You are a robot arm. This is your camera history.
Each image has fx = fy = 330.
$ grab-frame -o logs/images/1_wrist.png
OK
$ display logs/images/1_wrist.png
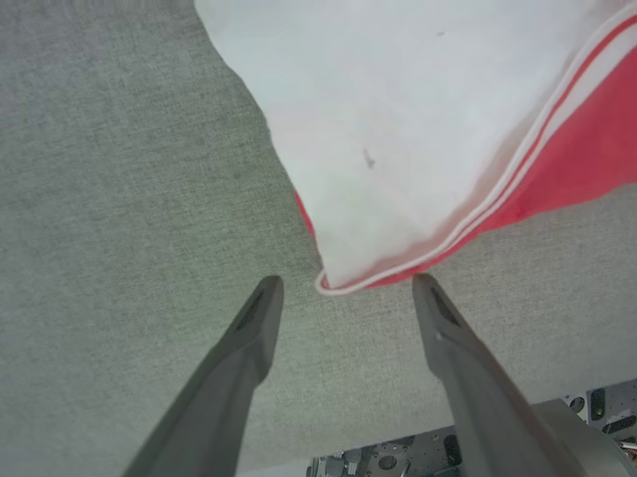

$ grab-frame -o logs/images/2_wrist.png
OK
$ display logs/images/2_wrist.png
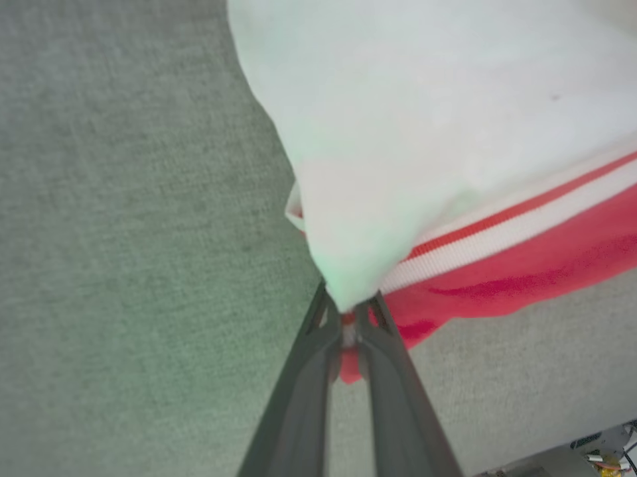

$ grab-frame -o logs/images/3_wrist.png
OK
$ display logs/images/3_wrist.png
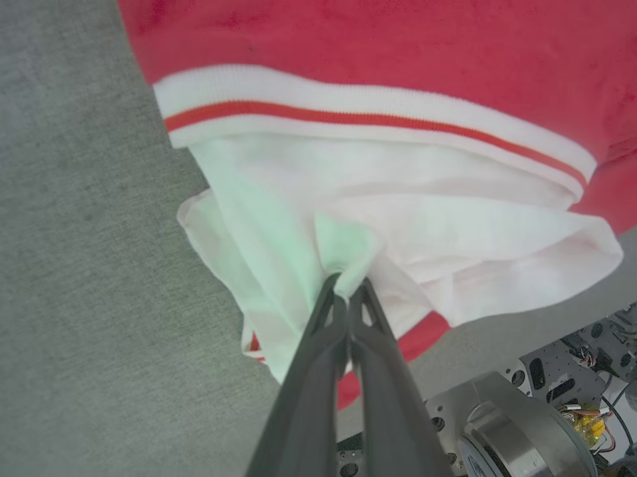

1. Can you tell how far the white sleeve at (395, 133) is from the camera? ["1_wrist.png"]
approximately 11.7 centimetres
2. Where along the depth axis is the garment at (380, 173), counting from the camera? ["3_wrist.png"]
approximately 13.3 centimetres
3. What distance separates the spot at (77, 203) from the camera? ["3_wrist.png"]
approximately 13.4 centimetres
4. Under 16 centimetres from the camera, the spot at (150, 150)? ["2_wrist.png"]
yes
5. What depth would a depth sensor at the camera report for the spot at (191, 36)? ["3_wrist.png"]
approximately 10.8 centimetres
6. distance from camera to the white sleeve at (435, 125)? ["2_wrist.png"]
approximately 8.9 centimetres
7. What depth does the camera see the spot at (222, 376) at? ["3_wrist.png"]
approximately 16.8 centimetres
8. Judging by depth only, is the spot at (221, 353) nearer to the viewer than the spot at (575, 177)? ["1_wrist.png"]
yes
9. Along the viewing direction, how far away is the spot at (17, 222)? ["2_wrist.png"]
approximately 10.1 centimetres
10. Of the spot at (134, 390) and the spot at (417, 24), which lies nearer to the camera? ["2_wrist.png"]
the spot at (417, 24)
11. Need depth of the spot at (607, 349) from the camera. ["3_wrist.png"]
approximately 41.8 centimetres
